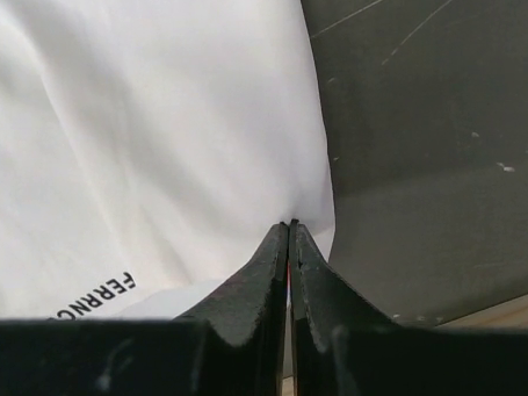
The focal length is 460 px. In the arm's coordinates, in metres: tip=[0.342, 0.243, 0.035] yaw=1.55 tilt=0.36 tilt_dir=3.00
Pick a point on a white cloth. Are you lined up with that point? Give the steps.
White cloth: pixel (127, 123)
Where the gripper would land: (288, 212)
Offset right in the picture ~ -0.053 m
Offset up in the picture ~ 0.031 m
Picture right, in the arm's axes = (cos(yaw), sin(yaw)) = (cos(1.55), sin(1.55)) = (0.021, 1.000)
Picture up, in the arm's axes = (-sin(yaw), cos(yaw)) = (-1.000, 0.021)
Move = offset right * picture right + offset up * picture up = -0.053 * (0.021, 1.000) + 0.031 * (-1.000, 0.021) = (-0.032, -0.052) m
Target = tip + move = (0.342, 0.243) + (-0.032, -0.052) = (0.310, 0.191) m
Distance to move = sqrt((-0.032)**2 + (-0.052)**2) = 0.061 m
Lined up (within 0.02 m)? 0.061 >= 0.02, so no
